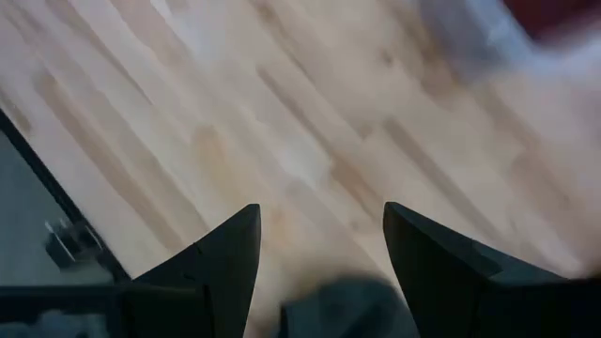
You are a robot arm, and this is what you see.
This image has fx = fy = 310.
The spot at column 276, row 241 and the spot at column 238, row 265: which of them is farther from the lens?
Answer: the spot at column 276, row 241
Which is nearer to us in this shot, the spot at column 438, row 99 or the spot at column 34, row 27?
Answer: the spot at column 438, row 99
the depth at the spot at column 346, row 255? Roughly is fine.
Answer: 0.37 m
